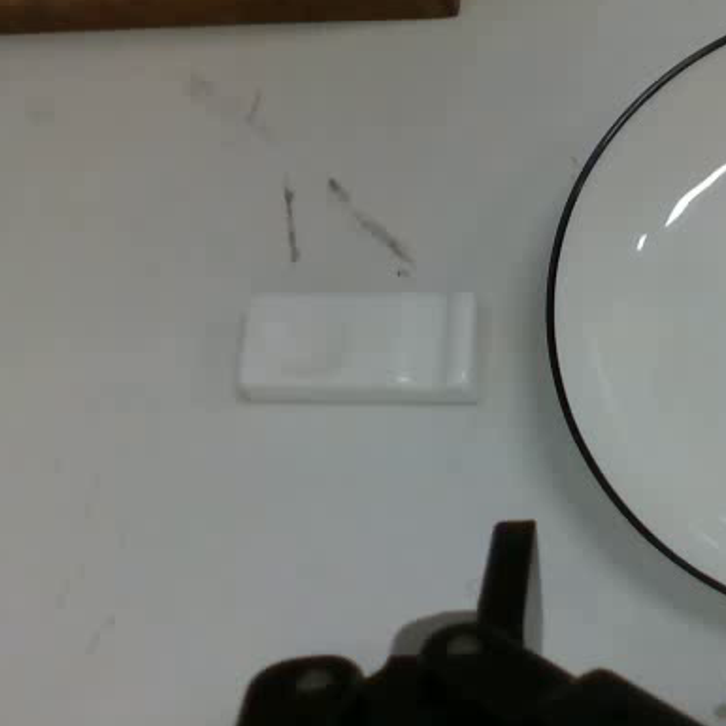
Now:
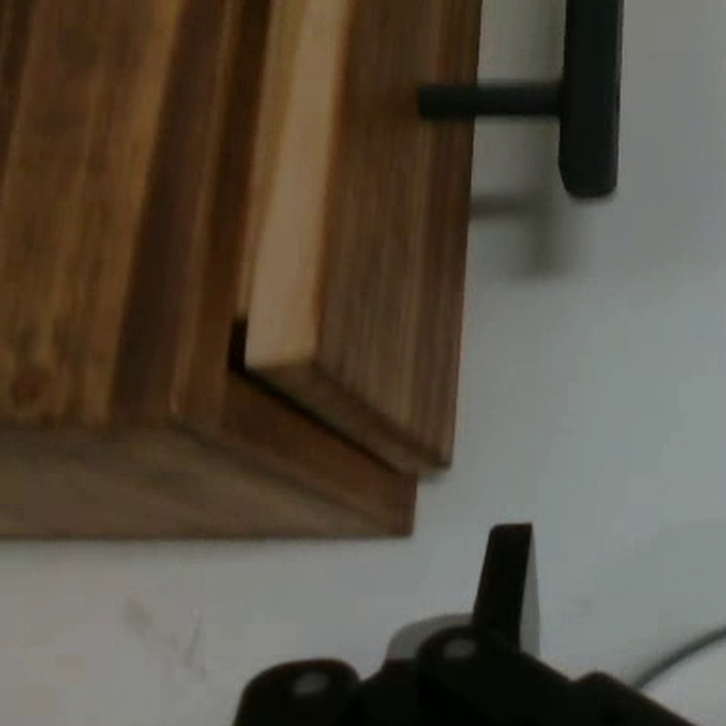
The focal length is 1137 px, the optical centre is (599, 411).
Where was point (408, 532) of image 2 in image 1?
[454, 9]
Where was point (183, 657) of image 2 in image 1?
[247, 122]
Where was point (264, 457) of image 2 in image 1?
out of view
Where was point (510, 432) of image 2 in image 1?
out of view
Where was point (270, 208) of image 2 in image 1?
out of view
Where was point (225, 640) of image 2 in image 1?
[286, 108]
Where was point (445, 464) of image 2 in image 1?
out of view
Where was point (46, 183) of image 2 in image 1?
out of view
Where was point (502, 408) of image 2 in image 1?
out of view
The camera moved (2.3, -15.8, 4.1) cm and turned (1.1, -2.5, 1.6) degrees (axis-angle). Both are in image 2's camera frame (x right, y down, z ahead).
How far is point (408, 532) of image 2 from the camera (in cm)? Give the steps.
Same point in image 1: (454, 9)
Lens distortion: small
Corrected for the turn = (454, 9) rotated by (-1.1, 2.5, -1.6) degrees = (494, 39)
Shift in y = 39 - 532 = -493 px
Pixels from centre = 39 - 411 = -372 px
Depth = (focal length * move down - pixels from centre * move ahead) / shift = (1137 * (-15.8) - (-372) * 4.1) / (-493) = (-17964.6 - (-1525.2)) / (-493) = -16439.4 / (-493) = 33.3 cm
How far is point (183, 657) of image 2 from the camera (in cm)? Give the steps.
Same point in image 1: (247, 122)
Lens distortion: small
Corrected for the turn = (247, 122) rotated by (-1.1, 2.5, -1.6) degrees = (295, 158)
Shift in y = 158 - 657 = -499 px
Pixels from centre = 158 - 411 = -253 px
Depth = (focal length * move down - pixels from centre * move ahead) / shift = (1137 * (-15.8) - (-253) * 4.1) / (-499) = (-17964.6 - (-1037.3)) / (-499) = -16927.3 / (-499) = 33.9 cm
